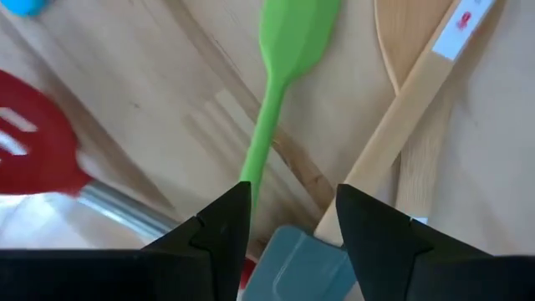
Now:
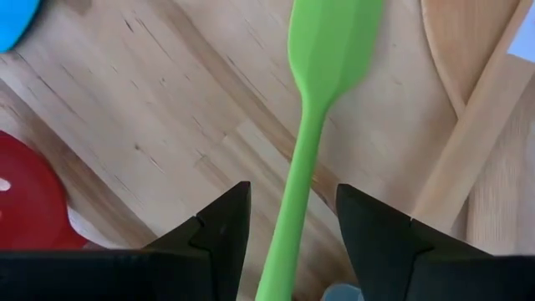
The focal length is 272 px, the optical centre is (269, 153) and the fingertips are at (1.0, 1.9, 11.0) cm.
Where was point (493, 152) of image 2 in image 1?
[417, 129]
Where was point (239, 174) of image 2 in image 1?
[215, 132]
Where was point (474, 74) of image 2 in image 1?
[409, 63]
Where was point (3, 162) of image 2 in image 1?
[28, 107]
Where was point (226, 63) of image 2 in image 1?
[209, 39]
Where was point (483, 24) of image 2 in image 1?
[421, 23]
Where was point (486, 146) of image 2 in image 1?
[408, 123]
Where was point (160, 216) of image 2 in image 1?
[153, 163]
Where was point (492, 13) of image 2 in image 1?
[428, 15]
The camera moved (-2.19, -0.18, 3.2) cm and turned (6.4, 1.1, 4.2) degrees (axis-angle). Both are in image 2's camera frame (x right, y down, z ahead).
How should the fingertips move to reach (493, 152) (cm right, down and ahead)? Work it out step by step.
Same point in image 1: (417, 129)
Lens distortion: small
With the camera's turn undone = (417, 129) rotated by (-6.4, -1.1, -4.2) degrees = (408, 149)
Disparity in x = 408 - 493 = -85 px
Pixels from centre = 408 - 269 = 139 px
Depth = (focal length * move right - pixels from centre * move ahead) / disparity = (272 * (-2.19) - 139 * 3.2) / (-85) = (-595.68 - 444.8) / (-85) = -1040.48 / (-85) = 12.2 cm
Right of the camera: about 10.2 cm
Down from the camera: about 0.0 cm
From the fingertips = (right, down, depth) - fingertips = (10.2, 0.0, 12.2) - (1.0, 1.9, 11.0) = (9.2, -1.9, 1.2) cm
Between the fingers? no
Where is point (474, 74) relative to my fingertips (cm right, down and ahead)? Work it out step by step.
Same point in image 1: (409, 63)
Lens distortion: small
With the camera's turn undone = (409, 63) rotated by (-6.4, -1.1, -4.2) degrees = (393, 87)
Disparity in x = 393 - 474 = -81 px
Pixels from centre = 393 - 269 = 124 px
Depth = (focal length * move right - pixels from centre * move ahead) / disparity = (272 * (-2.19) - 124 * 3.2) / (-81) = (-595.68 - 396.8) / (-81) = -992.48 / (-81) = 12.3 cm
Right of the camera = (x - centre x) * depth / focal length = (474 - 269) * 12.3 / 272 = 9.3 cm
Down from the camera = (y - centre y) * depth / focal length = (74 - 153) * 12.3 / 272 = -3.6 cm
From the fingertips = (right, down, depth) - fingertips = (9.3, -3.6, 12.3) - (1.0, 1.9, 11.0) = (8.3, -5.5, 1.3) cm
Between the fingers? no
